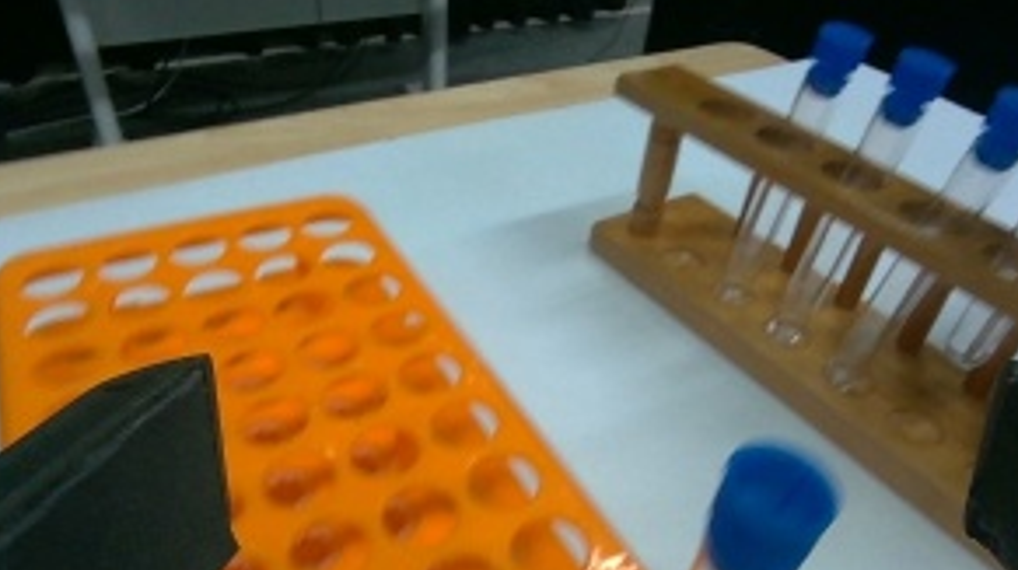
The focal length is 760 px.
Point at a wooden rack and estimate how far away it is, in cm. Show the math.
Pixel: (907, 421)
Edge pixels: (850, 449), (967, 214)
Size in the image = sqrt((967 - 850)^2 + (449 - 214)^2) = 263 px
Actual size ≈ 8.8 cm
Distance from the camera = focal length * actual size / size in the image = 760 * 8.8 / 263 = 25.4 cm
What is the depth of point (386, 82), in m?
2.10
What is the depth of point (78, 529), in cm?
6.2
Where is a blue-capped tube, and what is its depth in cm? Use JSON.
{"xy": [774, 508], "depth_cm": 10.3}
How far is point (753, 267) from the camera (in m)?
0.32
